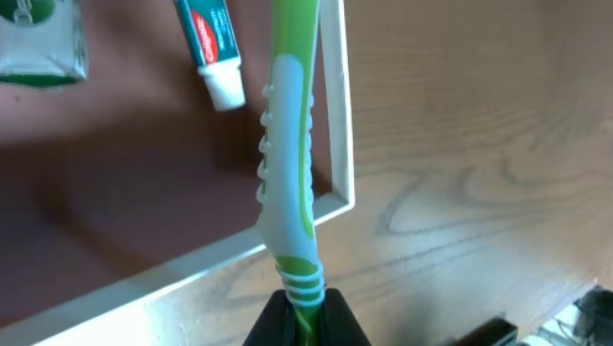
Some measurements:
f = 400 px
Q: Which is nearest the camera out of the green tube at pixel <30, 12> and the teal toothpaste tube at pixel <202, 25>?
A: The green tube.
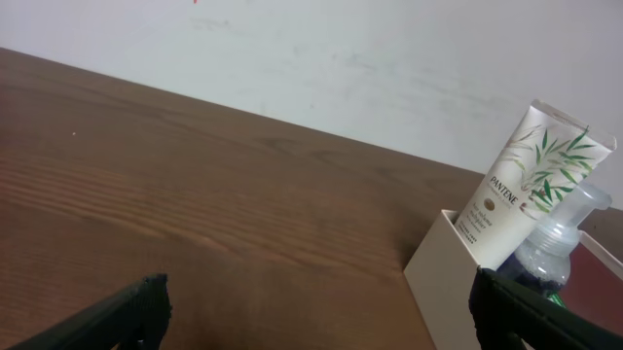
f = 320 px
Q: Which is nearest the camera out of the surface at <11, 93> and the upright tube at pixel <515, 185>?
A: The upright tube at pixel <515, 185>.
